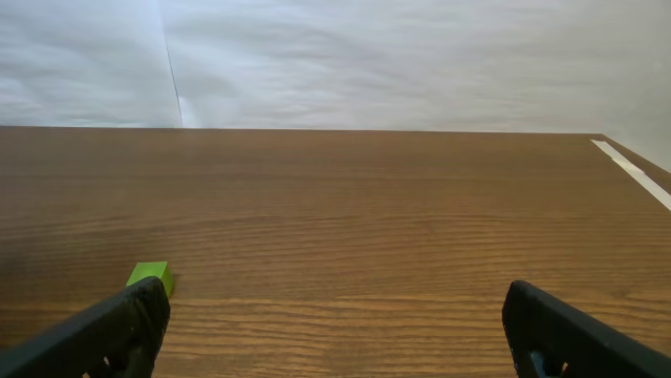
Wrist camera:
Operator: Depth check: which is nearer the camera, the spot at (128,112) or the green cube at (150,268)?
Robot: the green cube at (150,268)
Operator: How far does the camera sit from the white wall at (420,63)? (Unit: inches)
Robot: 23.2 inches
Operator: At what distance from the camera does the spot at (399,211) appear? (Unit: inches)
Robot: 17.2 inches
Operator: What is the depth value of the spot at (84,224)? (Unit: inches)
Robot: 15.4 inches
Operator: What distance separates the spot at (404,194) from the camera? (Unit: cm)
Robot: 47.0 centimetres
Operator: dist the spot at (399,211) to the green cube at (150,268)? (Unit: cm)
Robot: 28.4 centimetres
